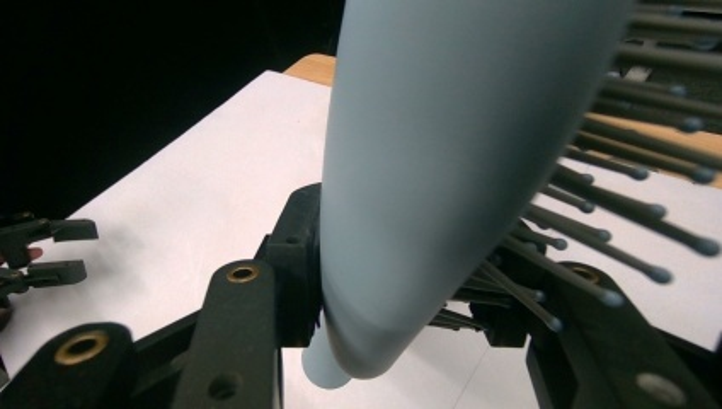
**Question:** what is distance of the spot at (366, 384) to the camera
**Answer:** 27.4 cm

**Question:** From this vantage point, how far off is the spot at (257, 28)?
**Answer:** 130.3 cm

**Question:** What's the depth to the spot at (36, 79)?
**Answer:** 83.6 cm

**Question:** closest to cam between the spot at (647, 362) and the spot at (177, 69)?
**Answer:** The spot at (647, 362)

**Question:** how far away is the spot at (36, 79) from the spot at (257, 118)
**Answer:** 66.8 cm

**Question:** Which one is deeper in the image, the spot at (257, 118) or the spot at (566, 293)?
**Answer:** The spot at (257, 118)

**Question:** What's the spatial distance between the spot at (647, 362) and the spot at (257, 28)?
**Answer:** 146.3 cm

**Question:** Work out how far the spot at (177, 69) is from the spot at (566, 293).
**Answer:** 125.9 cm

